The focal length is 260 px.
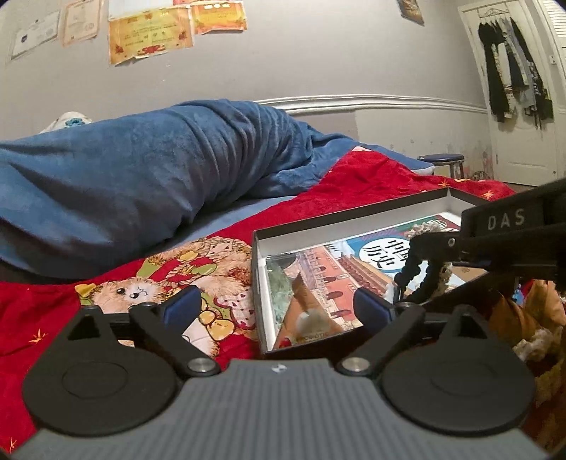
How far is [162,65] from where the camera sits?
0.900m

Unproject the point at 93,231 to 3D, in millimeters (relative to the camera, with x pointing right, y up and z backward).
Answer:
(-319, -10, -370)

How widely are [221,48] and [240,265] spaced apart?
1.094 m

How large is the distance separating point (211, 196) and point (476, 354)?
2.013ft

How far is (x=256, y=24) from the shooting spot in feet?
3.346

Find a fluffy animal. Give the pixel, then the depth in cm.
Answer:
[131, 292], 31.0 cm

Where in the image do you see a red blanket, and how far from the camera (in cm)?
(371,180), 60.9 cm

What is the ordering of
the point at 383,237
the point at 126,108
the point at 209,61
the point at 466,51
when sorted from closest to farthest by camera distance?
the point at 383,237
the point at 126,108
the point at 209,61
the point at 466,51

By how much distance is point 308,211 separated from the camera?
0.520 meters

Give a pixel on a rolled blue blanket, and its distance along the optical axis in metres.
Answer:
(149,159), 0.429 metres

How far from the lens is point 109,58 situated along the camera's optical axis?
786 mm

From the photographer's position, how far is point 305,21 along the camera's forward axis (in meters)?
1.110

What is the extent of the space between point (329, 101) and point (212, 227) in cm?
102.2

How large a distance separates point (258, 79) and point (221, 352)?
1187mm

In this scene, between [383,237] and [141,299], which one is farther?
[383,237]

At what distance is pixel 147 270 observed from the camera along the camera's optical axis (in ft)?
1.199

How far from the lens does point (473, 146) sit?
1949mm

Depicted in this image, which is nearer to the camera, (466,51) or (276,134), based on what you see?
(276,134)

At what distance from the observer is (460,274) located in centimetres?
21.7

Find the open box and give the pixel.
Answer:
(258, 255)

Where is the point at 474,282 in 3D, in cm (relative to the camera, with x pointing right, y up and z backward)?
(14.2, -4.2, -15.2)

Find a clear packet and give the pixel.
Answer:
(310, 320)
